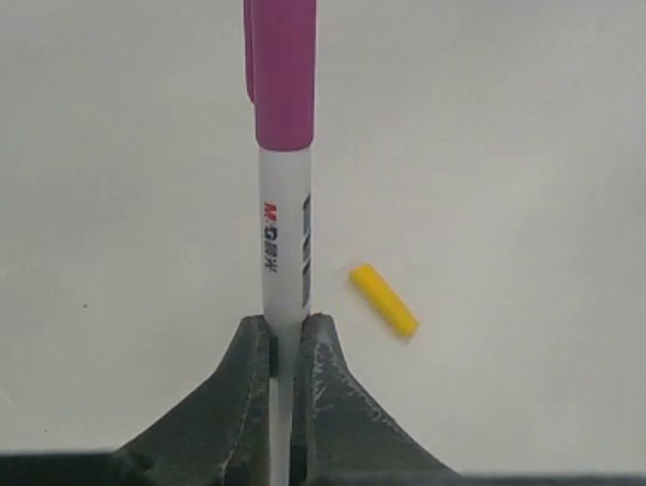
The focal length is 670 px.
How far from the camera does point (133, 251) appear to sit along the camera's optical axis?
29.6cm

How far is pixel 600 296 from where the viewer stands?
40.3 centimetres

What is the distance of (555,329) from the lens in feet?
1.244

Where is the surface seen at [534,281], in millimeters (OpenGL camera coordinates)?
(122, -22, -386)

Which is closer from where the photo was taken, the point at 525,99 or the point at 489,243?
the point at 489,243

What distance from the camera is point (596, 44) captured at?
503 mm

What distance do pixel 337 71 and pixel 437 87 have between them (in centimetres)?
6.9

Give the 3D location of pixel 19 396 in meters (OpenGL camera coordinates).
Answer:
(-0.115, -0.058, -0.256)

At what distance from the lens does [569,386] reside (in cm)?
36.8

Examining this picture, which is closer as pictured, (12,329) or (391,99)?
(12,329)

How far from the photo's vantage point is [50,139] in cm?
29.9

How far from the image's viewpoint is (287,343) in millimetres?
129

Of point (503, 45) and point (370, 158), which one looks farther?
point (503, 45)

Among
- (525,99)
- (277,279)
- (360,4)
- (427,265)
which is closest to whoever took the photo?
(277,279)

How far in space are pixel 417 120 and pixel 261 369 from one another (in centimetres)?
30.7

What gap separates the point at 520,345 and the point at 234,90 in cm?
20.5

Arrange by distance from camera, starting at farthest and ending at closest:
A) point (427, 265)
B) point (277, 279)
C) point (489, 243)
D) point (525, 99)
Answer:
point (525, 99) → point (489, 243) → point (427, 265) → point (277, 279)

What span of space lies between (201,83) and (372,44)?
0.387 ft

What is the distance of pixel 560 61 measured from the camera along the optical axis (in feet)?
1.559

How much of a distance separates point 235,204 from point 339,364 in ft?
0.718

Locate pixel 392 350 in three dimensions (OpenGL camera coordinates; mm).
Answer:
(34, -52, -331)

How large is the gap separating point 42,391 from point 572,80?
0.396 meters

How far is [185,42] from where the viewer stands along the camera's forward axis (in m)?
0.349
